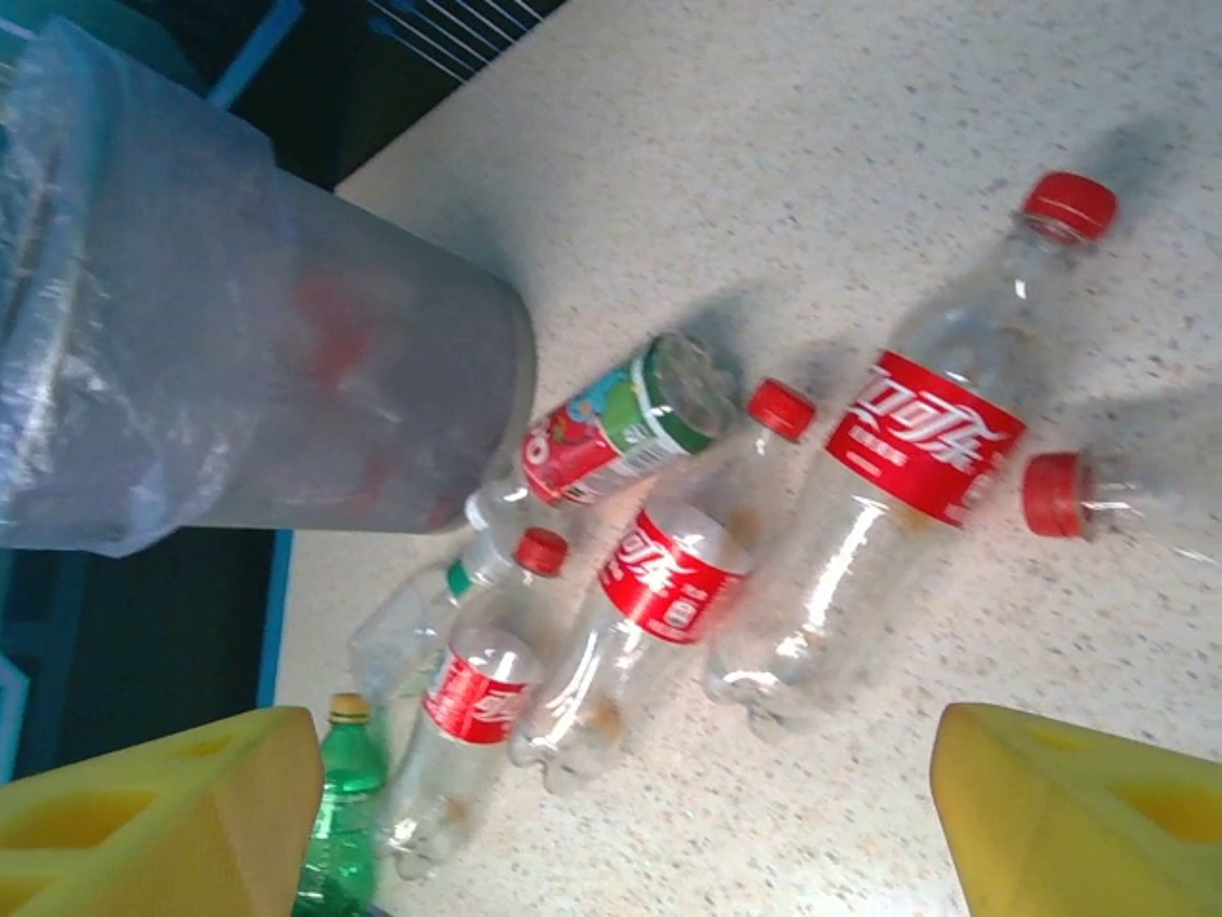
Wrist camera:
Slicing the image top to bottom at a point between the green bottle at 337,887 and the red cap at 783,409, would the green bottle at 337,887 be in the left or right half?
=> Left
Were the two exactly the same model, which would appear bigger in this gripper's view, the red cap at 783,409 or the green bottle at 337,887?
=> The red cap
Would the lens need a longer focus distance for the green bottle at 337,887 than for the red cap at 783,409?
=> Yes
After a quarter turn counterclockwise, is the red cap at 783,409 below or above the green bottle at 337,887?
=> Above
